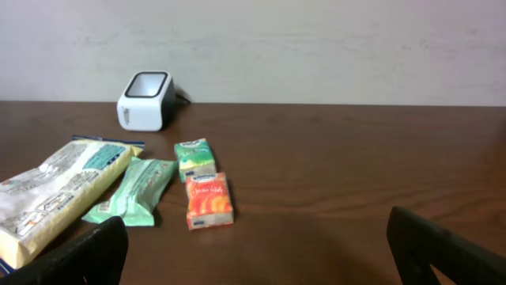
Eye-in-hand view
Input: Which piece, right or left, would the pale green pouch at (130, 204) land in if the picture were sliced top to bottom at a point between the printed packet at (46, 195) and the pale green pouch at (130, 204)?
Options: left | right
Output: right
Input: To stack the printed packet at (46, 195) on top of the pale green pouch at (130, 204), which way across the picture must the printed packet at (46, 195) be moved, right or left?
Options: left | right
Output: right
